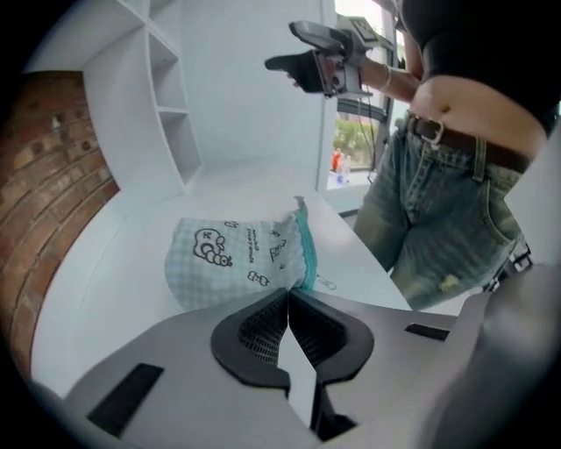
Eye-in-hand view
Less than 120 mm from the camera: is that where the spot at pixel [370, 263] is?
(a) Yes
(b) No
b
Compared with the spot at pixel [230, 171], is the spot at pixel [267, 141] farther from the camera?
(a) No
(b) Yes
b
camera to the spot at pixel [169, 195] distance pls
(a) 86 mm
(b) 332 mm
(c) 169 mm
(d) 652 mm
b
